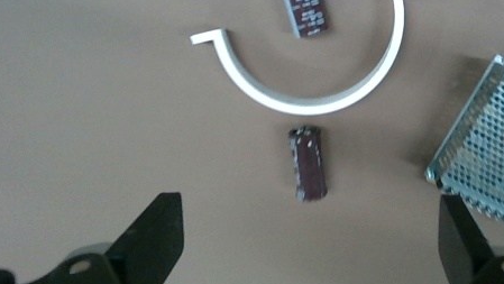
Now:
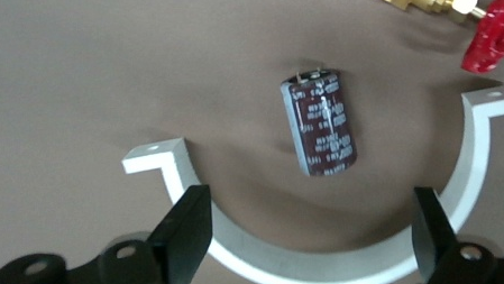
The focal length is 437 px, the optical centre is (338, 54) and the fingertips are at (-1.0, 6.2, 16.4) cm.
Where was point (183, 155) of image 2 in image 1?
[225, 37]
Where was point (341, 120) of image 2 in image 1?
[316, 2]
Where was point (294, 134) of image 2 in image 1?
[289, 13]
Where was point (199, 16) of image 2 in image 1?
out of view
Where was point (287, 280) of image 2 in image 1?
[291, 105]
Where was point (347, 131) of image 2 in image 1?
[320, 10]
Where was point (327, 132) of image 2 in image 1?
[308, 9]
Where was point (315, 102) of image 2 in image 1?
out of view
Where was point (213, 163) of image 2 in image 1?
[243, 43]
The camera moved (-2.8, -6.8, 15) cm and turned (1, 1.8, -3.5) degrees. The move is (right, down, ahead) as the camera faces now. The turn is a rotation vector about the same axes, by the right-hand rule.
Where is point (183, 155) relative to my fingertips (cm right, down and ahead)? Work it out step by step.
In image 1: (225, 37)
Lens distortion: small
With the camera's turn undone = (225, 37) rotated by (-1, -1.8, 3.5) degrees = (211, 37)
Parallax in y = 37 - 155 = -118 px
Pixels from centre = 37 - 54 = -17 px
Depth = (focal length · move down - pixels from centre · move ahead) / parallax = (437 · (-6.8) - (-17) · 15) / (-118) = (-2971.6 - (-255)) / (-118) = -2716.6 / (-118) = 23.0 cm
Right of the camera = (x - centre x) · depth / focal length = (183 - 338) · 23.0 / 437 = -8.2 cm
Down from the camera = (y - centre y) · depth / focal length = (155 - 54) · 23.0 / 437 = 5.3 cm
From the fingertips = (right, down, depth) - fingertips = (-8.2, 5.3, 23.0) - (-1.0, 6.2, 16.4) = (-7.2, -0.9, 6.6) cm
Between the fingers? no
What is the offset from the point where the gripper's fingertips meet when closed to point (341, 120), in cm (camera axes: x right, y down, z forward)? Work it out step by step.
In image 1: (316, 2)
Lens distortion: small
With the camera's turn undone = (316, 2) rotated by (-1, -1.8, 3.5) degrees = (305, 8)
Parallax in y = 8 - 120 = -112 px
Pixels from centre = 8 - 54 = -46 px
Depth = (focal length · move down - pixels from centre · move ahead) / parallax = (437 · (-6.8) - (-46) · 15) / (-112) = (-2971.6 - (-690)) / (-112) = -2281.6 / (-112) = 20.4 cm
Right of the camera = (x - centre x) · depth / focal length = (341 - 338) · 20.4 / 437 = 0.1 cm
Down from the camera = (y - centre y) · depth / focal length = (120 - 54) · 20.4 / 437 = 3.1 cm
From the fingertips = (right, down, depth) - fingertips = (0.1, 3.1, 20.4) - (-1.0, 6.2, 16.4) = (1.1, -3.1, 4.0) cm
Between the fingers? no
